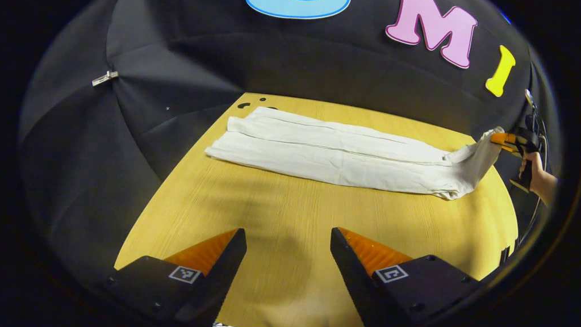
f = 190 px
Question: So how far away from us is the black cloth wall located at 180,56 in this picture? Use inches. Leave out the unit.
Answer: 17.4

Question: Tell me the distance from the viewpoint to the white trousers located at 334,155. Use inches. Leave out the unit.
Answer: 16.7

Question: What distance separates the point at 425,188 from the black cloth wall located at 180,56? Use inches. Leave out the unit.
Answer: 34.3

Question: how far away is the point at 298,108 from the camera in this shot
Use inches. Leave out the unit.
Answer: 23.5

